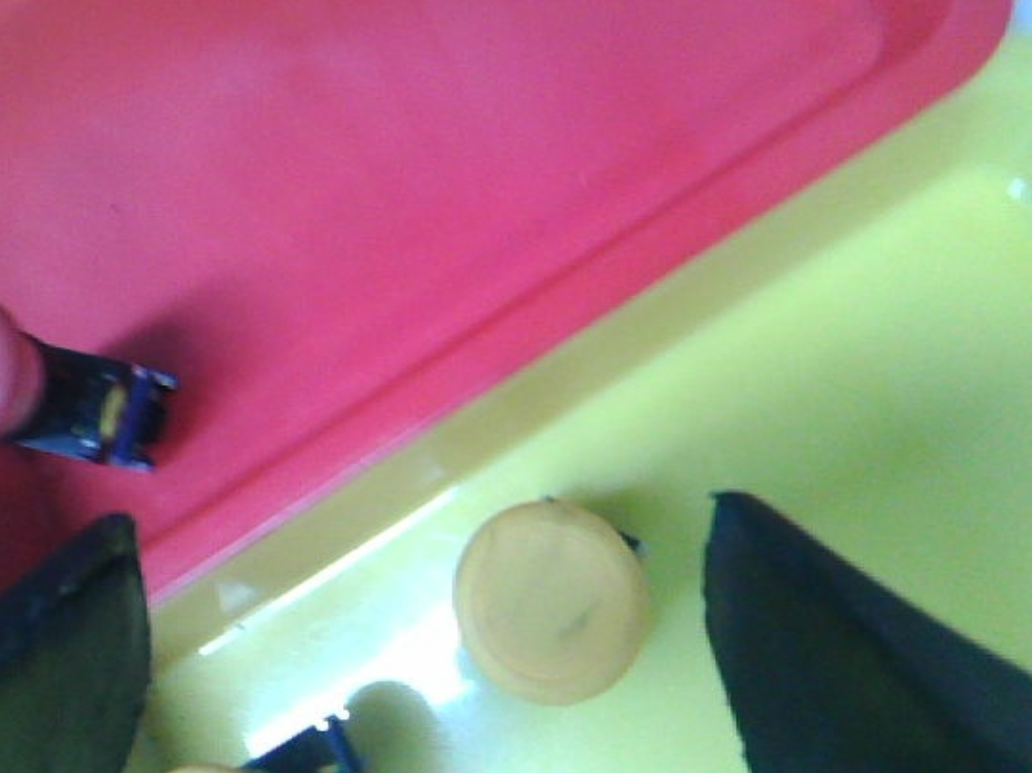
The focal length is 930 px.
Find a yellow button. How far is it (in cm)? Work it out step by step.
Location: (550, 584)
Opposite edges: (551, 501), (551, 703)
Apparent size = 703 - 501 = 202 px
True size ≈ 3.8 cm
Depth = focal length * true size / apparent size = 930 * 3.8 / 202 = 17.5 cm
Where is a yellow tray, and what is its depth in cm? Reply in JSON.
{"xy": [834, 365], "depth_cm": 24.9}
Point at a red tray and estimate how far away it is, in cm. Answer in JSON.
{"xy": [317, 151], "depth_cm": 30.1}
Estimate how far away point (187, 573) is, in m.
0.245
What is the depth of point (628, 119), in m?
0.278
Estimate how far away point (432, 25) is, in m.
0.301
